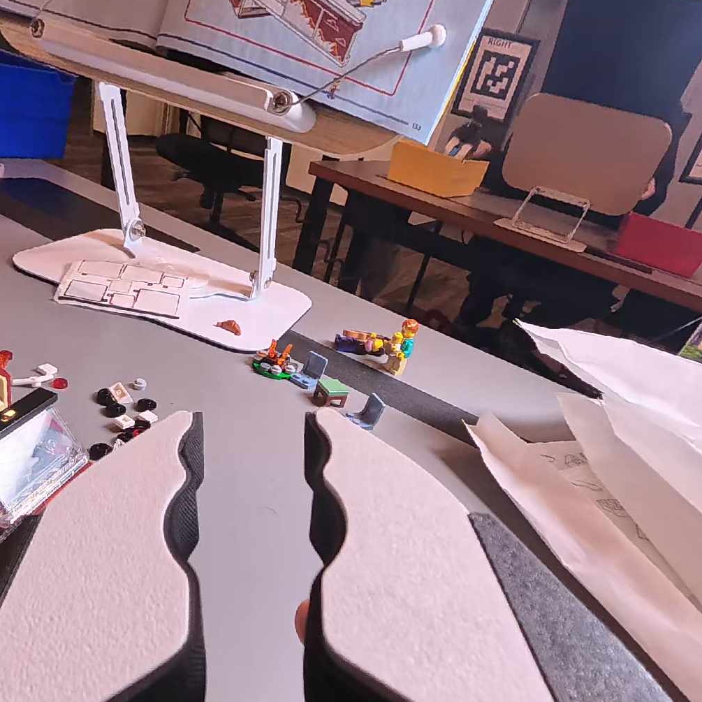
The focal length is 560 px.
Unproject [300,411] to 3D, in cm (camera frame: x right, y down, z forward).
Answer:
(-3.6, 4.3, 36.3)

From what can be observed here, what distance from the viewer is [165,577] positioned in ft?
0.24

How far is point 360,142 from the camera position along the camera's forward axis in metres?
0.37

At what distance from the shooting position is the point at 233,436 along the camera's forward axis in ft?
1.03

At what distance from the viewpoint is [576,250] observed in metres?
1.55

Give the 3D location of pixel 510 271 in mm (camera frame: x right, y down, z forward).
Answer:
(420, -191, 1769)

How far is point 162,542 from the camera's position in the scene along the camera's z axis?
8.0 cm

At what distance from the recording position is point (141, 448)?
103 millimetres

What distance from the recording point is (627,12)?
60.61 inches

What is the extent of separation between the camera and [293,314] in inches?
19.69

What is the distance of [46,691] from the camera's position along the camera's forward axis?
5.5 cm
